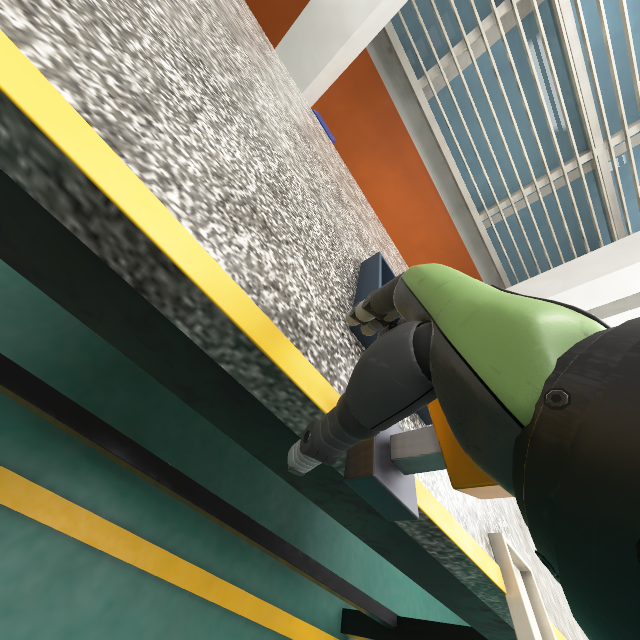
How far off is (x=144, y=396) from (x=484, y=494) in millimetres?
1000

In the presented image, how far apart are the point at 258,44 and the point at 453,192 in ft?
7.705

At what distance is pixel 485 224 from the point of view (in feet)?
8.313

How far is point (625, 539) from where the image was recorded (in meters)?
0.029

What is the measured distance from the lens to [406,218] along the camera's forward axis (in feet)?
8.691

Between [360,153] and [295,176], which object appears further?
[360,153]

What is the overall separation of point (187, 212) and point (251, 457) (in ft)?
3.677

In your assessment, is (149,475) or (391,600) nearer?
(149,475)

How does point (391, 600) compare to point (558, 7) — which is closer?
point (391, 600)

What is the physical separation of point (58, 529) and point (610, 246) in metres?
3.477

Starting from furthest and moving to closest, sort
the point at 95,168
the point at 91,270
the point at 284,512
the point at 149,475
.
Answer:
the point at 284,512, the point at 149,475, the point at 91,270, the point at 95,168

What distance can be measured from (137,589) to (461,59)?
11.255 ft

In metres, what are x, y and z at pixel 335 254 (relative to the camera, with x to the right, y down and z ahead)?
(0.026, -0.109, 0.417)

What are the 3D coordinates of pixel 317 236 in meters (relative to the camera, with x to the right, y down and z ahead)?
(-0.004, -0.129, 0.386)

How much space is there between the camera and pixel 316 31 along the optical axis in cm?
140.9

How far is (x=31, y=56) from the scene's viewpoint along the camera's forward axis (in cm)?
14.3

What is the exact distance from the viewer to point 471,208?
2.348 meters

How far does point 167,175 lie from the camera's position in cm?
18.8

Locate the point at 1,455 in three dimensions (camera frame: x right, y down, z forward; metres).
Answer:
(-0.741, 0.315, 0.582)

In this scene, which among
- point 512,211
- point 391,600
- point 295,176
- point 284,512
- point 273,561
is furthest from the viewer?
point 512,211

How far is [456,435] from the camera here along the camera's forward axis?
0.068m

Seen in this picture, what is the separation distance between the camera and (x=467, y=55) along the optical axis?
194.1cm

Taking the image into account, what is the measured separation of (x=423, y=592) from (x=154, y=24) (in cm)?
257.0
